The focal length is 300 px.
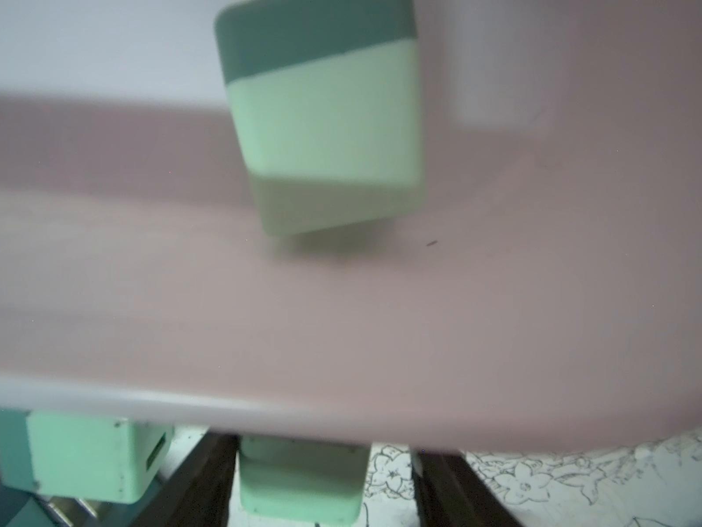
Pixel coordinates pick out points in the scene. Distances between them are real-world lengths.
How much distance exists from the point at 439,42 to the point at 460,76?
0.010 meters

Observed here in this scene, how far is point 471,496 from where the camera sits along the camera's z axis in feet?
0.217

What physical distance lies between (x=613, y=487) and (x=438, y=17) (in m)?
0.171

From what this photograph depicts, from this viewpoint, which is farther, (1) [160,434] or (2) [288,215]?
(1) [160,434]

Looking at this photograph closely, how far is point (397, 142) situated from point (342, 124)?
1.2cm

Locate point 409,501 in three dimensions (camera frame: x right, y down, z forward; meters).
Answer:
(0.024, 0.093, 0.128)

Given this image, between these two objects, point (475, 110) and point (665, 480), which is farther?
point (665, 480)

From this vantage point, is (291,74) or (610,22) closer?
(291,74)

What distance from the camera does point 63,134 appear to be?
0.275 feet

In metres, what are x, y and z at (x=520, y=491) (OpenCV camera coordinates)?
(0.068, 0.086, 0.128)

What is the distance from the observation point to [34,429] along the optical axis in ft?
0.268

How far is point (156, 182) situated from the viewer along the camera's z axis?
8.9 centimetres

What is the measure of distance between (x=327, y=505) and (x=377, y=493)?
0.057m

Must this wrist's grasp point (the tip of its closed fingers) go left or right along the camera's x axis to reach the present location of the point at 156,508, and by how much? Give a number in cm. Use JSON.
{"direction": "left", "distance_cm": 3.2}

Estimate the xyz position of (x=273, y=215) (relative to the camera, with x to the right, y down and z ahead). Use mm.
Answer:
(-19, -11, 70)

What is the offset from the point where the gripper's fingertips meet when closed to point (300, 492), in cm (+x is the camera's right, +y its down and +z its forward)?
(-0.5, 0.8, -1.6)

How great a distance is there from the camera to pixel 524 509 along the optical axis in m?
0.130

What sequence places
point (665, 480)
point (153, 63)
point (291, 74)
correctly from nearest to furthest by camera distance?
point (291, 74) < point (153, 63) < point (665, 480)

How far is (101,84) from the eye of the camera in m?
0.080

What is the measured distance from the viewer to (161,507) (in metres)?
0.059

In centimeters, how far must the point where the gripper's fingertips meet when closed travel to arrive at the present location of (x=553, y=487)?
10.0

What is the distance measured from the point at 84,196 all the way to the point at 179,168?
3.4cm

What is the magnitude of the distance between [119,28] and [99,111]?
0.023m

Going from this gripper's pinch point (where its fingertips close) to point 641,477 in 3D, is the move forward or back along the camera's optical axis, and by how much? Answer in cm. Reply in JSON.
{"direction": "forward", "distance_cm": 3.1}

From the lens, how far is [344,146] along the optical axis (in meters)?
0.064

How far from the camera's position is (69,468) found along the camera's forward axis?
8.6 cm

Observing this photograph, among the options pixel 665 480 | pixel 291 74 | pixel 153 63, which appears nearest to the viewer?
pixel 291 74
